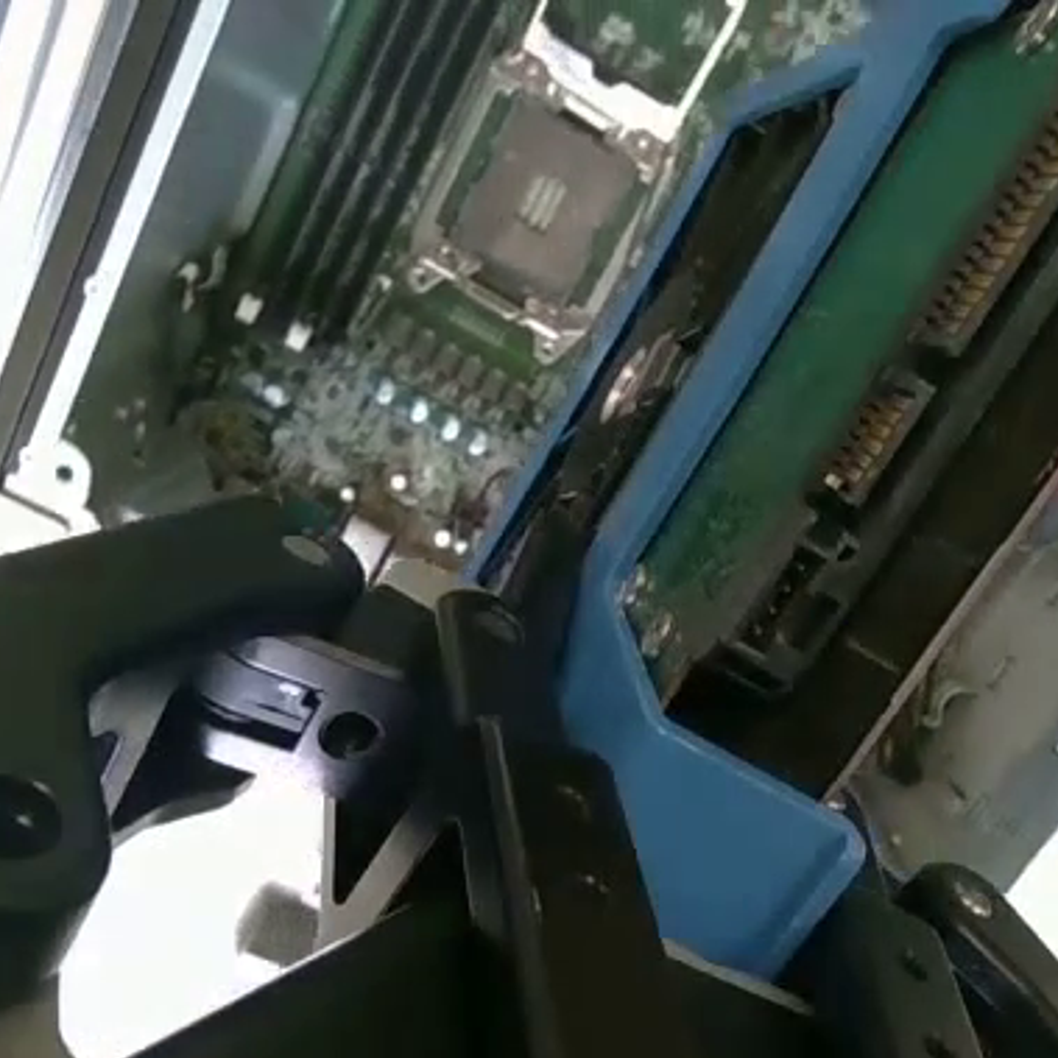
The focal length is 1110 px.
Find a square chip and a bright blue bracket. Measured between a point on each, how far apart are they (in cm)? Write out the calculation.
Square chip: pixel (545, 210), depth ≈ 42.7 cm
Bright blue bracket: pixel (749, 858), depth ≈ 11.2 cm
Gap in the image plane ≈ 19.8 cm
Depth gap = 42.7 − 11.2 = 31.5 cm
Straight-line distance = √(gap in the image plane² + depth gap²) = √(19.8² + 31.5²) = 37.2 cm
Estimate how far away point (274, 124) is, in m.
0.401
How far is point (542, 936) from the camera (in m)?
0.077
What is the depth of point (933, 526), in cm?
11.5
